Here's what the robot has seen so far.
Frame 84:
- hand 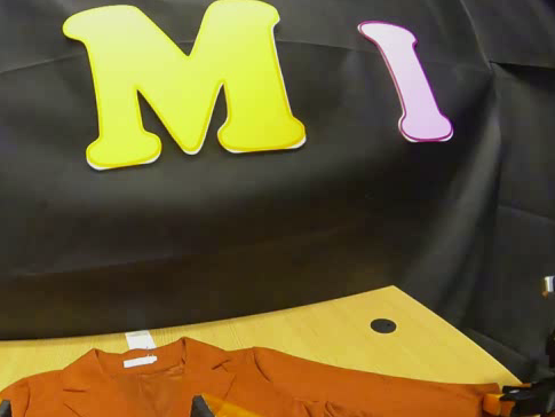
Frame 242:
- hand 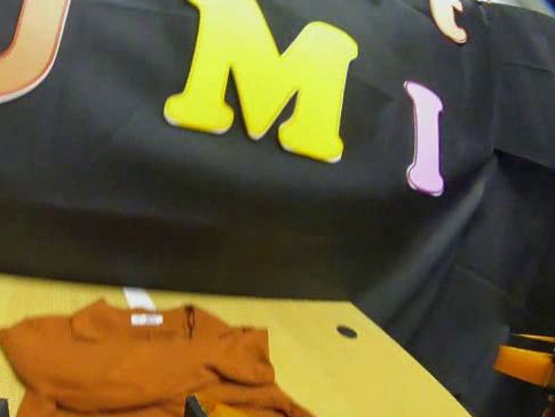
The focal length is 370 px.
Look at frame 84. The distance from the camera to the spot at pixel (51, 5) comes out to 42.2 centimetres.
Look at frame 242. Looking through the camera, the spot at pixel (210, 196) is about 60.8 centimetres away.
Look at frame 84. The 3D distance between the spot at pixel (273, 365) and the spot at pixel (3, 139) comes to 55.3 centimetres.
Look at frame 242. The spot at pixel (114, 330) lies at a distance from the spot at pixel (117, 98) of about 39.7 centimetres.
